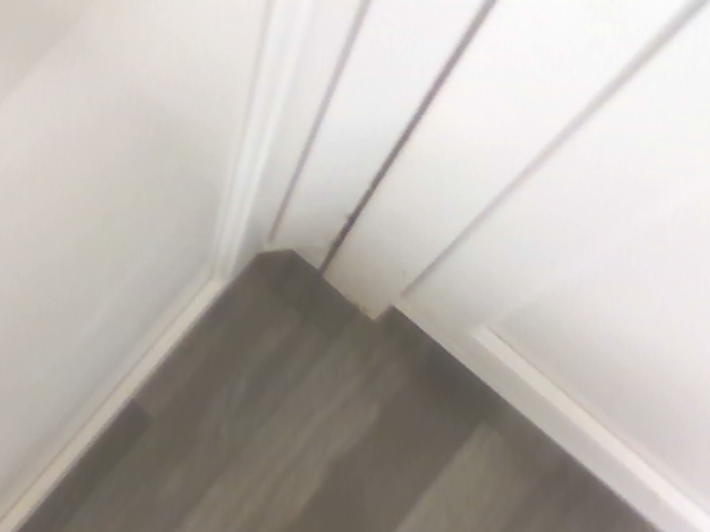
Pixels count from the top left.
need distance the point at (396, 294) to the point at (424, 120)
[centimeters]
approximately 27.1 cm

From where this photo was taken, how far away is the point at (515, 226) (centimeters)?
approximately 67.1 cm

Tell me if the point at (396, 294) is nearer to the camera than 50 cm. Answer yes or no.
no

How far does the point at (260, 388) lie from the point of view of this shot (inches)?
approximately 38.0 in

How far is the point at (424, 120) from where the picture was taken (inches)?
approximately 25.0 in

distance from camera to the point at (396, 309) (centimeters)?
approximately 99.0 cm

